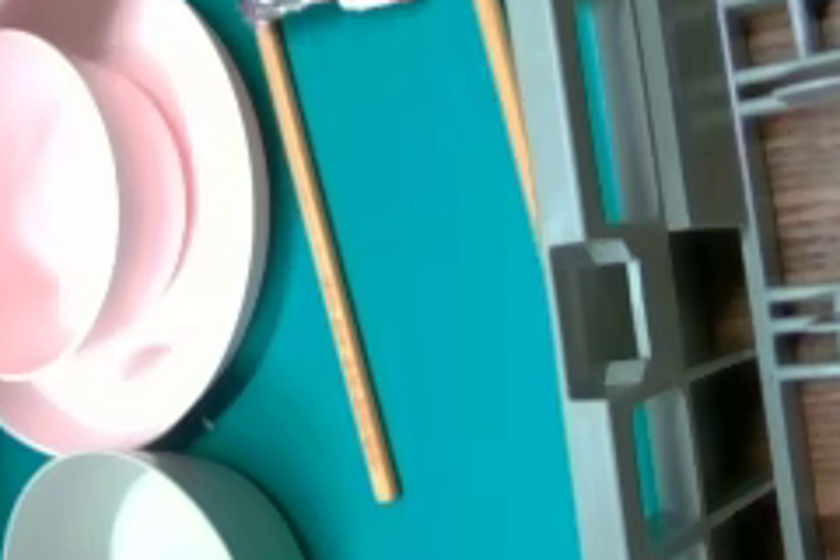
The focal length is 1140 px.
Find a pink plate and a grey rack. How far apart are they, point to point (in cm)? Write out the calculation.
Pink plate: pixel (8, 183), depth: about 43.7 cm
Grey rack: pixel (652, 92), depth: about 24.1 cm
Difference in the image plane: about 18.2 cm
Depth difference = 43.7 - 24.1 = 19.6 cm
Straight-line distance = sqrt(difference in the image plane^2 + depth difference^2) = sqrt(18.2^2 + 19.6^2) = 26.7 cm
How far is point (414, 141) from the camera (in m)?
0.345
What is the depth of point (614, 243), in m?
0.223
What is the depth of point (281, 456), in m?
0.386
